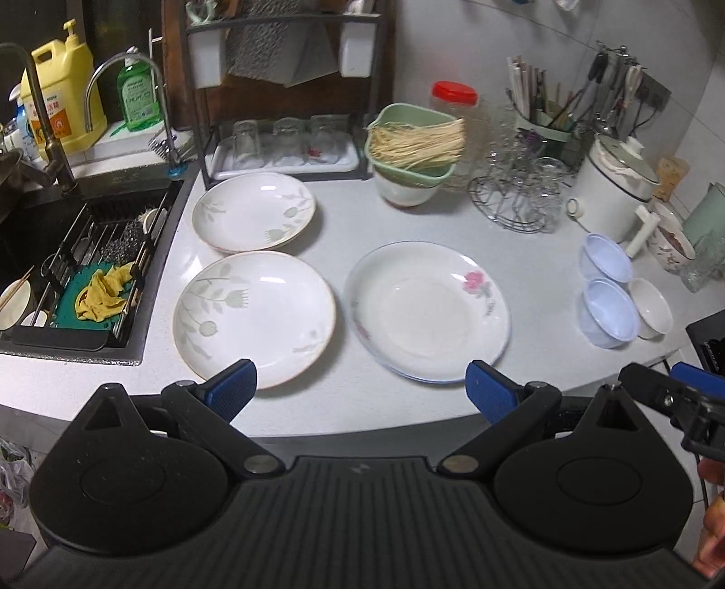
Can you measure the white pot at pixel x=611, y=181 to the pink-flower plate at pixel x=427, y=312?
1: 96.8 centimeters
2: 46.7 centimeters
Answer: 2
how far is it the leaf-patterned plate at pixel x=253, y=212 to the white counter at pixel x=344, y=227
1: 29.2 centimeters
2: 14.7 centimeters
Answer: 2
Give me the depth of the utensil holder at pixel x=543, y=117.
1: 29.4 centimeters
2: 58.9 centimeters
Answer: 2
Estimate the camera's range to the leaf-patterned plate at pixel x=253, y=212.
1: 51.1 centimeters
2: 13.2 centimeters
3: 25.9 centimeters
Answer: 1
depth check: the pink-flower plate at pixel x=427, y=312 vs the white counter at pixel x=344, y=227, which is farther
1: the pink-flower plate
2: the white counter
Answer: 2
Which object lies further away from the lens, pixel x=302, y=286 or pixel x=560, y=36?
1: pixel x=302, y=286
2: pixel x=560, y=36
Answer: 2
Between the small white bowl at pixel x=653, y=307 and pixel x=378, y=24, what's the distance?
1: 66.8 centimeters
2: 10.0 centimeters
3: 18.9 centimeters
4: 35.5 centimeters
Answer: 1
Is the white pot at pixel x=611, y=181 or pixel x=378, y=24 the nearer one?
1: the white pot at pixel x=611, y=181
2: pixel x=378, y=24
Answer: 2
